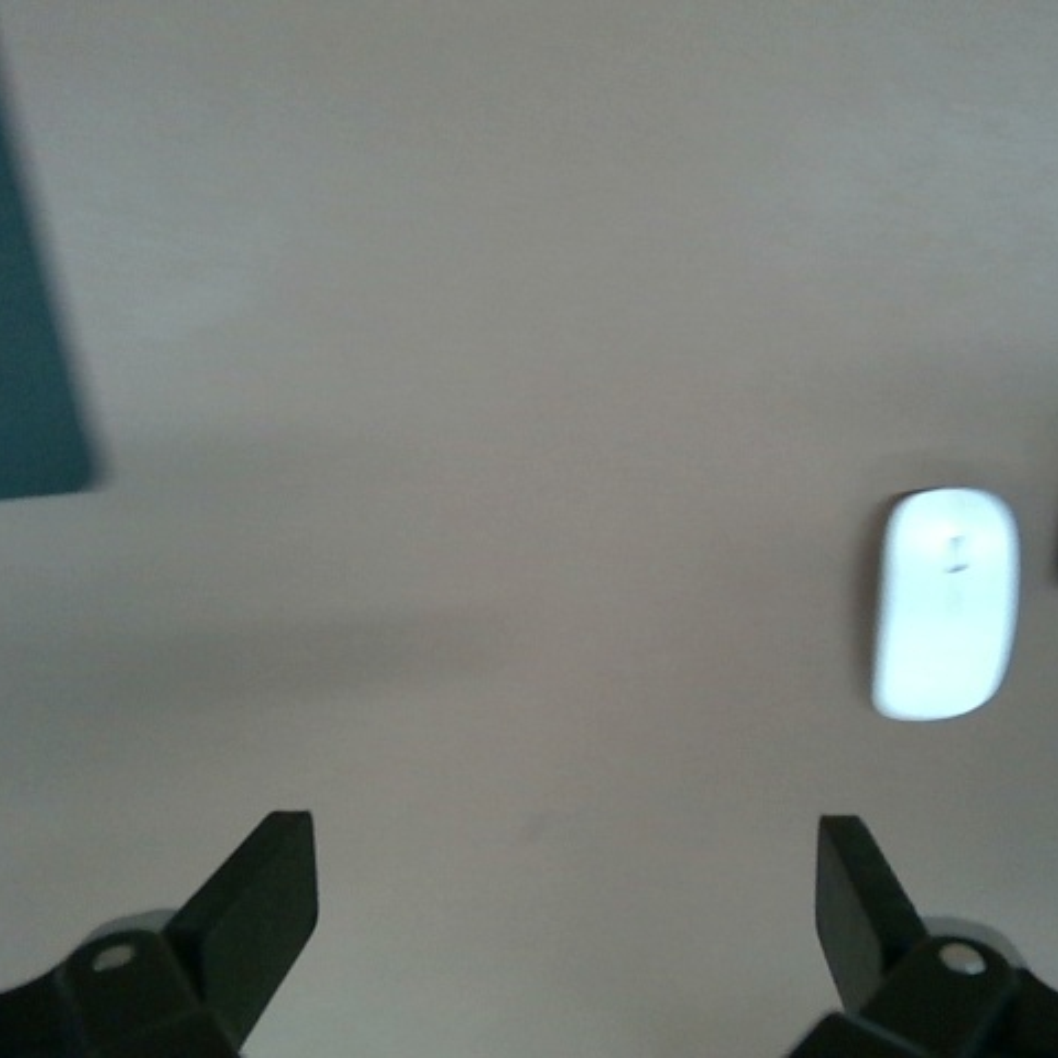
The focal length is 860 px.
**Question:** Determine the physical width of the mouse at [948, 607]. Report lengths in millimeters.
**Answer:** approx. 62 millimeters

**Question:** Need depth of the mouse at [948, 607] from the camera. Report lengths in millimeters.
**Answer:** approx. 383 millimeters

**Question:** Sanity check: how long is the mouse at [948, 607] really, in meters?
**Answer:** approx. 0.111 meters

